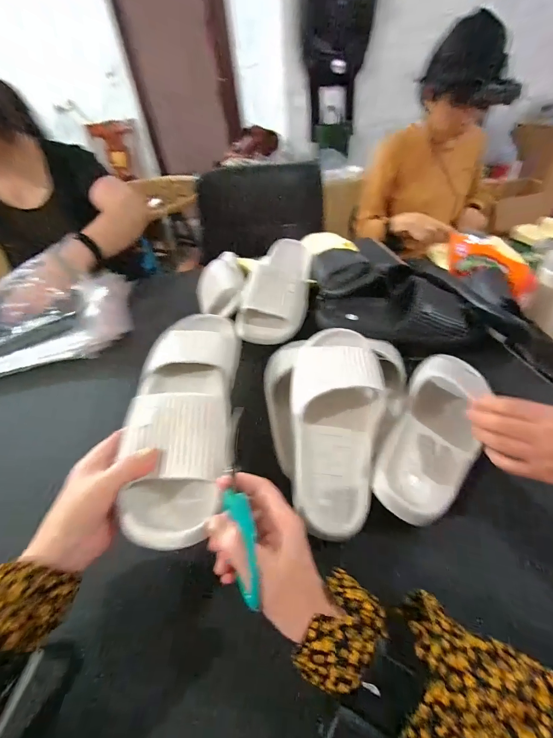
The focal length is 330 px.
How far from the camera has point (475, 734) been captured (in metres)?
0.218

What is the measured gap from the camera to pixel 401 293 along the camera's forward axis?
579 millimetres

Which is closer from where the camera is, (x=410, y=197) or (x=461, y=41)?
(x=461, y=41)

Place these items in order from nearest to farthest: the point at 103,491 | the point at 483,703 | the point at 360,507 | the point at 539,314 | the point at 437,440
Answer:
the point at 483,703, the point at 103,491, the point at 360,507, the point at 437,440, the point at 539,314

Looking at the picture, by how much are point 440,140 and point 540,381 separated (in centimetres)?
85.4

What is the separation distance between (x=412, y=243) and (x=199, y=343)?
85.6cm

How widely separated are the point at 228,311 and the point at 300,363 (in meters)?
0.225

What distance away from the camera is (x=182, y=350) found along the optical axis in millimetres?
484

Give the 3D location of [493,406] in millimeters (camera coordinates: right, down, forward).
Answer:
(238, 41, 366)

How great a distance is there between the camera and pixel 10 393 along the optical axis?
0.761 meters

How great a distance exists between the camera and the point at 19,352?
70.7 centimetres

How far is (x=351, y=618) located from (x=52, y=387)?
0.858 meters

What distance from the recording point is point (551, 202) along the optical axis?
2141mm

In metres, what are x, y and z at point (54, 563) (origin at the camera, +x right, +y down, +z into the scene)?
(-0.184, 0.161, 0.277)

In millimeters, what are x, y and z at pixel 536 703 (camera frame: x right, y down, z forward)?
(175, 224, 224)

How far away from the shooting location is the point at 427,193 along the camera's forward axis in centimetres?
110.1

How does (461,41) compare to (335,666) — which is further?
(461,41)

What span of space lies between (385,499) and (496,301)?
1.357ft

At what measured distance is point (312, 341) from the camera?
49.1 cm

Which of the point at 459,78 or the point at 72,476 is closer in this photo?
the point at 72,476

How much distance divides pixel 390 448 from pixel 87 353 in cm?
60.8

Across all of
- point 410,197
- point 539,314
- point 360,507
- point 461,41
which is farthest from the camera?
point 410,197

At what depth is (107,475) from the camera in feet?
1.012
